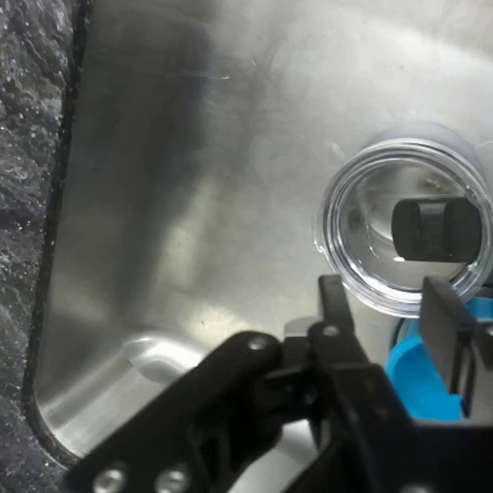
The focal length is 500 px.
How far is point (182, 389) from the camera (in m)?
0.102
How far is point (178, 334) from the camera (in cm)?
43.8
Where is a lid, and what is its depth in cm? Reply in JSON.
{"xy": [407, 228], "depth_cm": 25.9}
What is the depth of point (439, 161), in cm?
24.2
